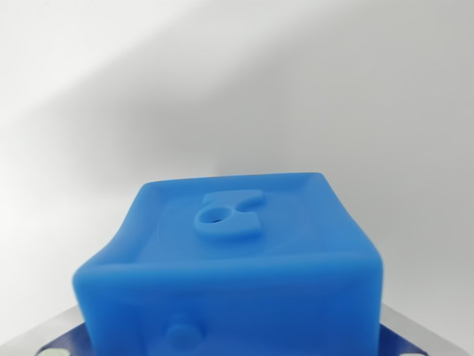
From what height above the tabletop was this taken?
about 13.2 centimetres

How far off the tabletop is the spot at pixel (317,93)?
about 0.0 centimetres

